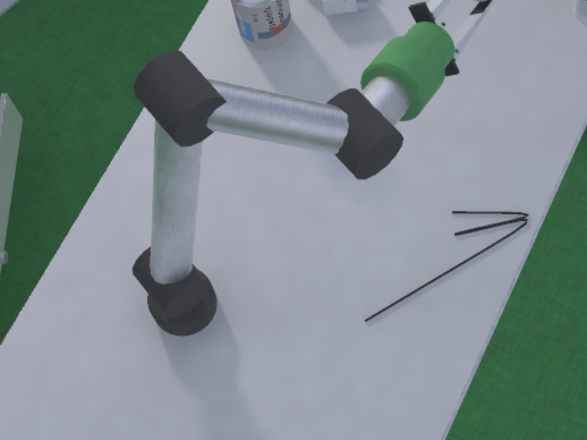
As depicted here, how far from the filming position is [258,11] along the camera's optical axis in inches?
60.34

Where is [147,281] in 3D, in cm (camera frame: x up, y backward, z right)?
(-7.1, -137.5, -16.7)

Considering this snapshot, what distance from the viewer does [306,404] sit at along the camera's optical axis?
1.410 m

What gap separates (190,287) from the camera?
1.366m

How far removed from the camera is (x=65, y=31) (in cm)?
276.6

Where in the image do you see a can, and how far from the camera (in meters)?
(261,5), 1.522 meters

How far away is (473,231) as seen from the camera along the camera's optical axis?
4.843 feet

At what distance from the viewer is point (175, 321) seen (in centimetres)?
143.3

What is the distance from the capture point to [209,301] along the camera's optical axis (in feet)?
4.724

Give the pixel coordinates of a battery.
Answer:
[345,0]

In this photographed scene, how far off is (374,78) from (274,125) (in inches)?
5.54

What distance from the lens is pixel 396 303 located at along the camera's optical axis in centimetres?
144.8

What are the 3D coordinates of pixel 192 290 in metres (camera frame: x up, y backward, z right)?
(-0.081, -1.375, -0.116)
